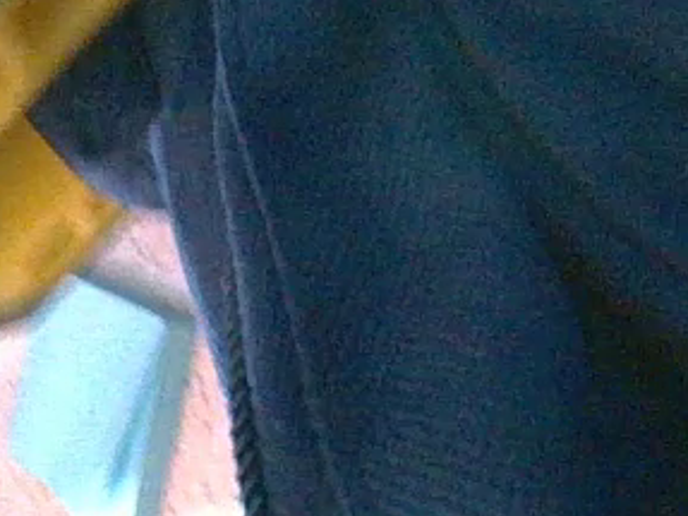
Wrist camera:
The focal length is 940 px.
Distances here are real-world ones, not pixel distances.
Measure how far point x=413, y=22 and point x=471, y=205 are from each other. No need to be exact.
Point x=413, y=22 and point x=471, y=205 sit about 0.02 metres from each other.
Which of point x=492, y=363 and point x=118, y=44 is at the front, depth-wise?
Comparing how far point x=492, y=363 and point x=118, y=44 are from the camera, the nearer is point x=492, y=363.
How far is point x=413, y=22 from where the picture was taken? No need to be exact.
The estimated depth of point x=413, y=22 from the camera is 0.09 metres.
If you stretched a string from point x=377, y=238 straight to point x=34, y=217, how long would it be? No need to be exact.
The vector from point x=377, y=238 to point x=34, y=217 has a length of 0.06 metres.
Give me the range from the camera to point x=377, y=238. No need to be exact.
The distance between the camera and point x=377, y=238 comes out to 0.08 metres.
Compute the depth of point x=308, y=97 in camera coordinates. No need to be exact.
By my estimate, point x=308, y=97 is 0.09 metres from the camera.
